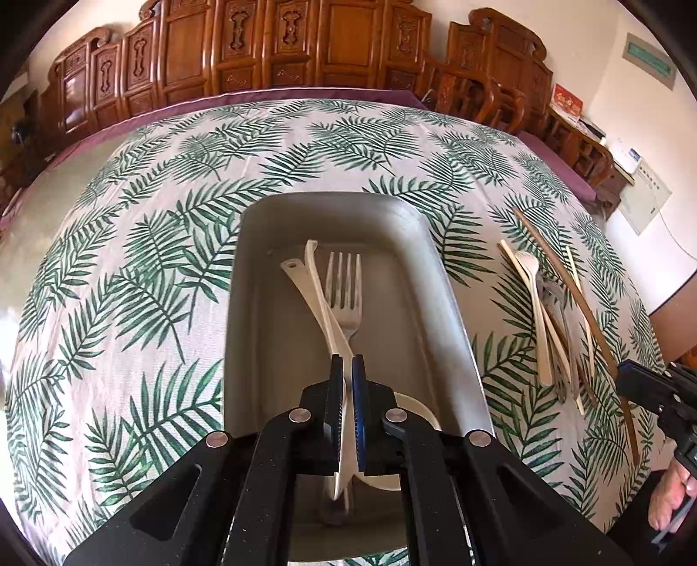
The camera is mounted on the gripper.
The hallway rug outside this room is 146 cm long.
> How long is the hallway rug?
146 cm
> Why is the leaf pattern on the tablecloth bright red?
The leaf pattern is actually green, not red.
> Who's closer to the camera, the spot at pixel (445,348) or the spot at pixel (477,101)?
The spot at pixel (445,348)
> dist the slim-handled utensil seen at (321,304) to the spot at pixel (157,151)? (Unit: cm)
40.5 cm
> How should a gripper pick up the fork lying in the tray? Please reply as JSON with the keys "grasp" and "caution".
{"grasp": "Close the jaws across the narrow handle or neck, once anything lying over it is moved aside", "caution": "Avoid pressing on the tines and don't scrape the tray"}
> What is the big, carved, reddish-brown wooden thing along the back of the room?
It looks like a carved wooden bench or sofa with a tall panelled back.
